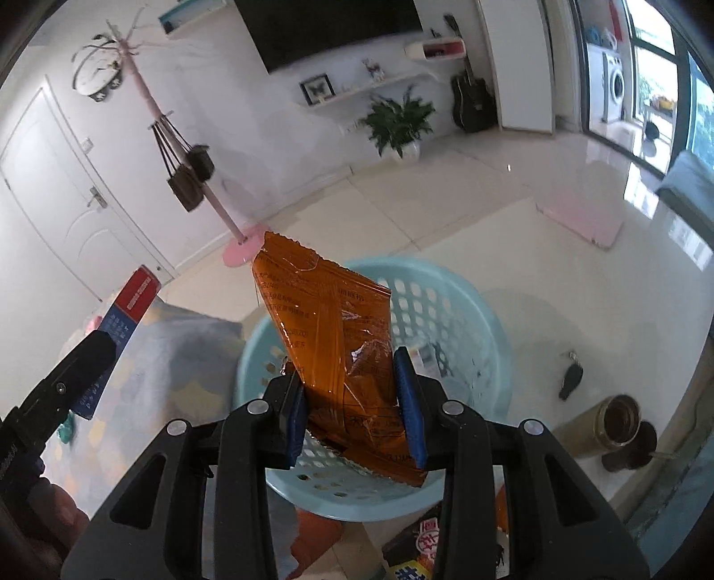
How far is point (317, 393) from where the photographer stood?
84 mm

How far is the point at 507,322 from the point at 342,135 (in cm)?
165.4

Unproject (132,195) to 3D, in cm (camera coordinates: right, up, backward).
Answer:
(-150.4, 63.4, -130.1)

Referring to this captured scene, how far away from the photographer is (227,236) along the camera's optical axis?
1.79m

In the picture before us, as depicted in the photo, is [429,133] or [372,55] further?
[429,133]

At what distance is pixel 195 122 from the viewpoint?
3.983 feet

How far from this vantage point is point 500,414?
0.17 meters

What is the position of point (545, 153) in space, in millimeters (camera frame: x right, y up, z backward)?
(1318, 954, -1410)

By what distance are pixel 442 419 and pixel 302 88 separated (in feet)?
5.97

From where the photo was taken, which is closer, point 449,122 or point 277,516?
point 277,516

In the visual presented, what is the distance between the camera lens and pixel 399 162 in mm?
1671

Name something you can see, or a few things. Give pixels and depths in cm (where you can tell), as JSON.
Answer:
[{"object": "light blue basket", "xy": [463, 321], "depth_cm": 26.5}, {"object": "orange wrapper", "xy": [330, 339], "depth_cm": 9.2}, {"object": "card box", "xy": [129, 308]}]

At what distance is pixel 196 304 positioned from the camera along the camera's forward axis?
1.50 meters

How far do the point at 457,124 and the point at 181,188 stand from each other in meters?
2.00

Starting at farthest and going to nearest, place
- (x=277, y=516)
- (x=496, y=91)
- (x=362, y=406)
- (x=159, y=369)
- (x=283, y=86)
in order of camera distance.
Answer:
(x=496, y=91)
(x=283, y=86)
(x=159, y=369)
(x=277, y=516)
(x=362, y=406)

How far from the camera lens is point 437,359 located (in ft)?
1.16

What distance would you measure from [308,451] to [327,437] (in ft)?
0.62

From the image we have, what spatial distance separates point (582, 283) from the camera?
0.45 m
